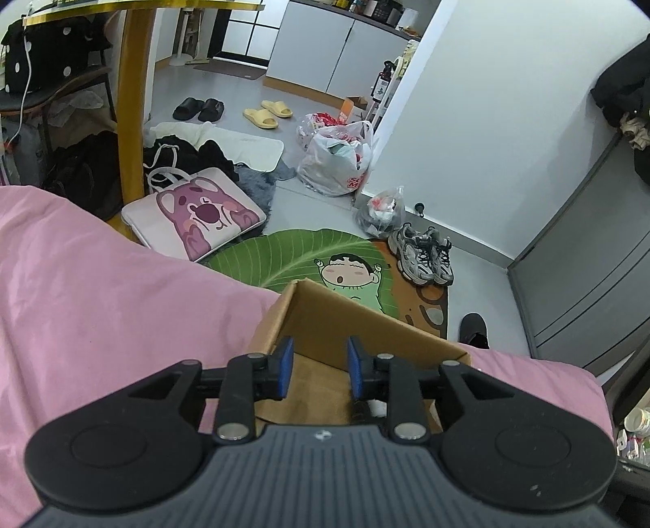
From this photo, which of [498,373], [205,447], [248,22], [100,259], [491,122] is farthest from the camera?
[248,22]

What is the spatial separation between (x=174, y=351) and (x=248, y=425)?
204 millimetres

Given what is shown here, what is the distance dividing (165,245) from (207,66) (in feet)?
7.18

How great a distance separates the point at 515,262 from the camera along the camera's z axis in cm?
134.3

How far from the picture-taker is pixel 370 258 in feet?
3.53

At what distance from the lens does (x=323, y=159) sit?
111.1 centimetres

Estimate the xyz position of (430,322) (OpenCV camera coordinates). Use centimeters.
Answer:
(37.7, 17.7, 98.4)

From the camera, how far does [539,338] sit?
3.483 feet

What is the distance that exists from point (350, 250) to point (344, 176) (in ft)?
1.03

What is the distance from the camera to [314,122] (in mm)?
1356

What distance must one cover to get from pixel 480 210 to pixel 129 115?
1.35 m

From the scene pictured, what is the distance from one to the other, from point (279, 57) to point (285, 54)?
5.0 cm

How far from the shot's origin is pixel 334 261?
3.323ft

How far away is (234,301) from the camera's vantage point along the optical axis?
0.28 metres

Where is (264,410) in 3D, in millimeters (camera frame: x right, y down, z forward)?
(-45, 109, 216)

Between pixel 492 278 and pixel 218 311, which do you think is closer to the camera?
pixel 218 311

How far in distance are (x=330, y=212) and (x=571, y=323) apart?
43.98 inches

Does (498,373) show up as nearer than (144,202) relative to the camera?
Yes

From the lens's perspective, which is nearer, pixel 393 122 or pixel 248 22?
pixel 393 122

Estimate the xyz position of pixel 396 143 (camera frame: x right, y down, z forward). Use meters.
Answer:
(0.287, -0.489, 1.061)

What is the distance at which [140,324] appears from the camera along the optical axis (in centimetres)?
23.2

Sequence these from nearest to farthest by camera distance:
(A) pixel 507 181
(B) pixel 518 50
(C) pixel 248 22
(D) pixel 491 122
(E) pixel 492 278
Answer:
(B) pixel 518 50
(D) pixel 491 122
(A) pixel 507 181
(E) pixel 492 278
(C) pixel 248 22

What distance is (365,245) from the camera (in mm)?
1115
